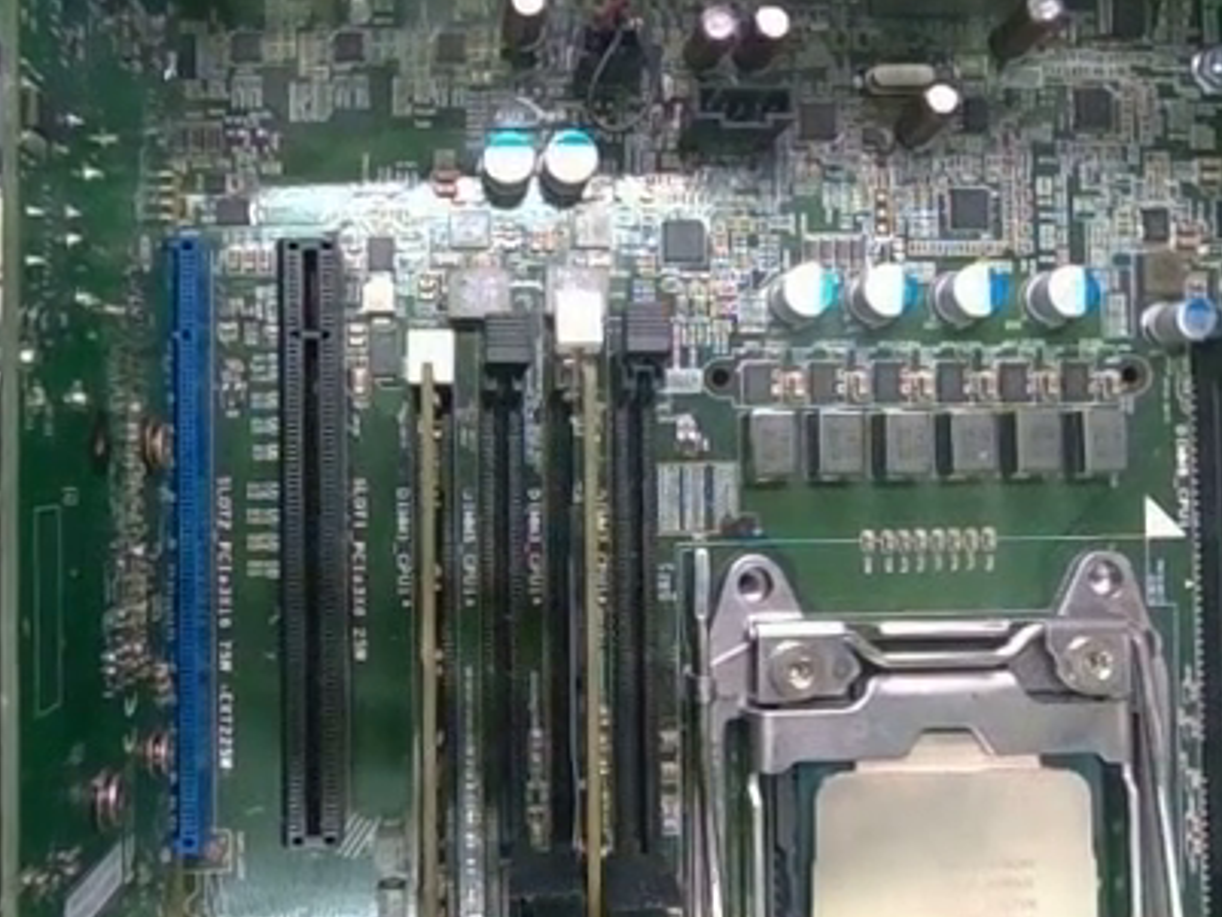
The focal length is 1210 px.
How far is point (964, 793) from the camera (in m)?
0.181
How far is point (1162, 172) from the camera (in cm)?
19.3
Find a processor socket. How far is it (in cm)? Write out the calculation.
Pixel: (958, 878)
Edges: (815, 878), (1098, 878)
Apparent span = 1098 - 815 = 283 px
Actual span: about 4.3 cm
Depth = focal length * actual span / apparent span = 1210 * 4.3 / 283 = 18.4 cm
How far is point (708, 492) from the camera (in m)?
0.188
